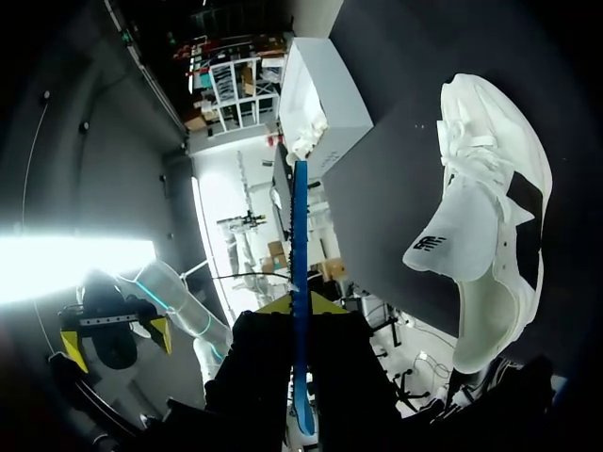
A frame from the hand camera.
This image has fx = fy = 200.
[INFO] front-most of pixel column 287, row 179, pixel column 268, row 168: Pixel column 287, row 179.
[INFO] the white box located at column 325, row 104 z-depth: 0.3 m.
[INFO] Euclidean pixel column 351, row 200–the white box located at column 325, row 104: 0.3 m.
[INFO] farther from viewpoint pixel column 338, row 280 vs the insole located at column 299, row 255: Pixel column 338, row 280.
